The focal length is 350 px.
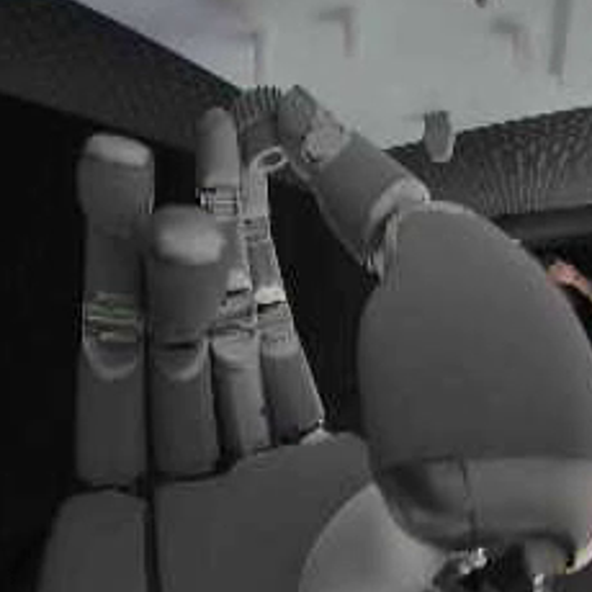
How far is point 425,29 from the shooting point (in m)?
0.125

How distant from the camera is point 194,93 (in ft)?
0.607

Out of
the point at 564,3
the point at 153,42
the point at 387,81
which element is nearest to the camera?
the point at 564,3

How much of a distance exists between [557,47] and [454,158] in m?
0.181

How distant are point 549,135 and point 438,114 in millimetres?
119

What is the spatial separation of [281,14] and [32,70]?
0.140 meters

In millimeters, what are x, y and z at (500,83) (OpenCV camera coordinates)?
(116, -95, 159)

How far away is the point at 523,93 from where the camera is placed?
167 mm

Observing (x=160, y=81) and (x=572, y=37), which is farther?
(x=160, y=81)

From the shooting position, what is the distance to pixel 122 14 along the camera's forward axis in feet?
0.372

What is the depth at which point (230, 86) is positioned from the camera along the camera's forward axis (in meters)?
0.180

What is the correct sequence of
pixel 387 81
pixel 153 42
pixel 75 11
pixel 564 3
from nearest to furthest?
1. pixel 564 3
2. pixel 75 11
3. pixel 153 42
4. pixel 387 81

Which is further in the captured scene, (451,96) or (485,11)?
(451,96)

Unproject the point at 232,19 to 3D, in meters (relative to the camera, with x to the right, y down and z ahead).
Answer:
(-0.028, -0.090, 0.123)

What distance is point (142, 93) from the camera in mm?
181

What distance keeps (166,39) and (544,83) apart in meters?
0.206

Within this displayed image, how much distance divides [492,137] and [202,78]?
0.741ft

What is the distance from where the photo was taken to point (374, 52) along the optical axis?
14.4 cm

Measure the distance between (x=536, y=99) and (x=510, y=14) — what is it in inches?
3.57

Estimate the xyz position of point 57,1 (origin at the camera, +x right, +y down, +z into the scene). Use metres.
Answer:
(-0.098, -0.089, 0.100)

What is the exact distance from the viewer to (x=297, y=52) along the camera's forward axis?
0.480 feet

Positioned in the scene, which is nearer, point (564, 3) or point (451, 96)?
point (564, 3)

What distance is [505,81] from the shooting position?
0.156 meters
